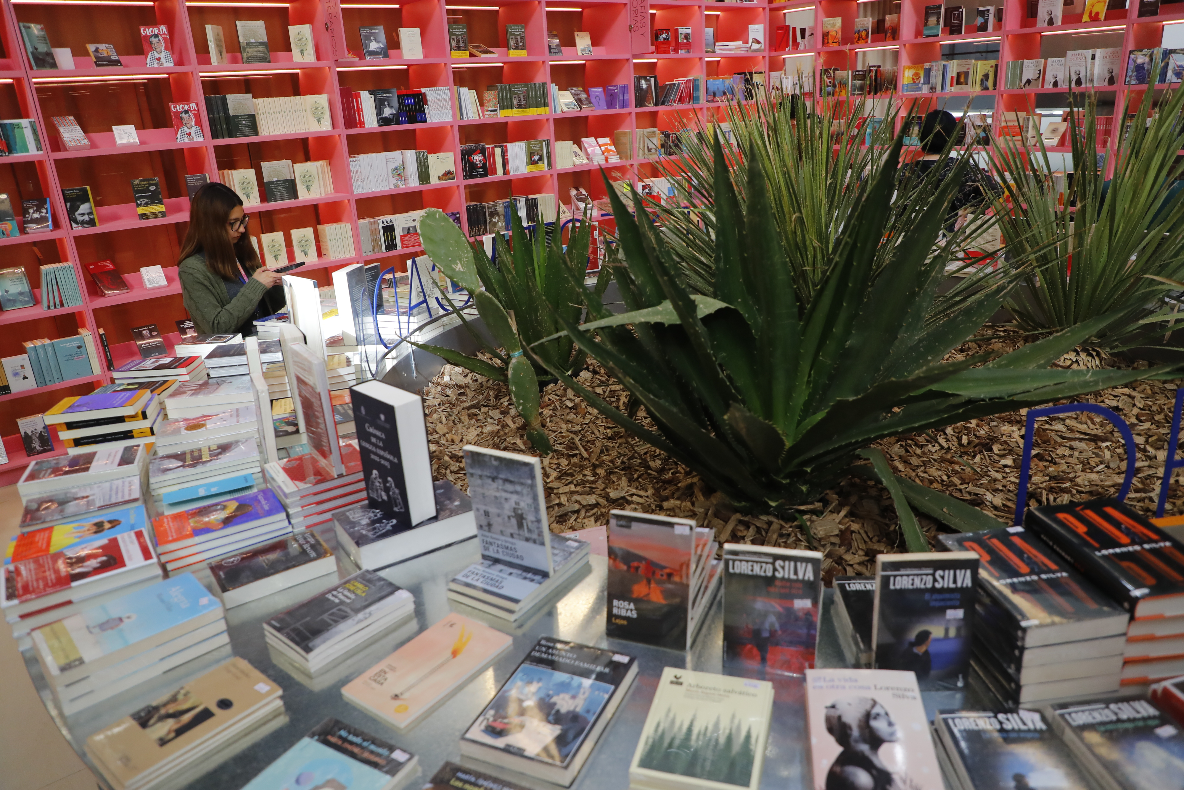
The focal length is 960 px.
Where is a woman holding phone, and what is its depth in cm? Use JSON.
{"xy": [224, 267], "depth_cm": 320.2}
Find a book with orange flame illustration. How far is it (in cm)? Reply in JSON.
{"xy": [426, 671], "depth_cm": 121.4}
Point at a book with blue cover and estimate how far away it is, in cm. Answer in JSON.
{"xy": [124, 625], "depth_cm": 126.6}
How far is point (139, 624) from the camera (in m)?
1.268
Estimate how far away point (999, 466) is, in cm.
187.4
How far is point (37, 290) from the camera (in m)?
3.733
